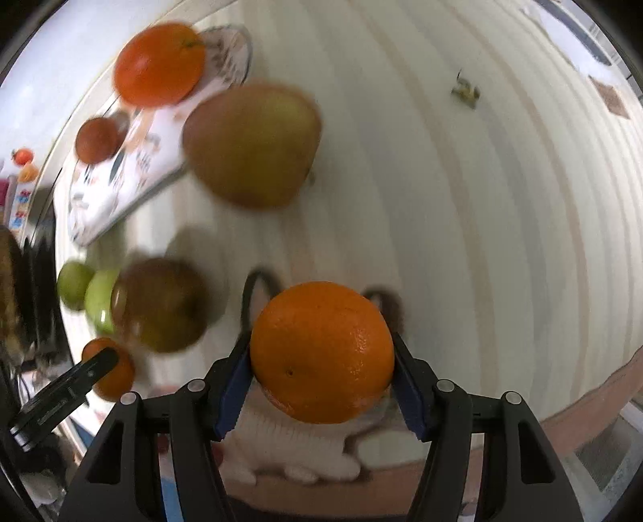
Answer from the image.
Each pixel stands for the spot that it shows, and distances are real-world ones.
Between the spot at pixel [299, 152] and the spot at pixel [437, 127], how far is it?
About 86 millimetres apart.
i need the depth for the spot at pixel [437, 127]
I'd estimate 111 millimetres.
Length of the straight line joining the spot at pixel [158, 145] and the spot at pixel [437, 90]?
That's roughly 207 millimetres.
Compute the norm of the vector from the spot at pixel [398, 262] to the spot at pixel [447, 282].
About 29 millimetres apart.
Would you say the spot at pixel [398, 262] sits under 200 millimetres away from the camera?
Yes.
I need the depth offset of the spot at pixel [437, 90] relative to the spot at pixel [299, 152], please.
Approximately 22 millimetres.
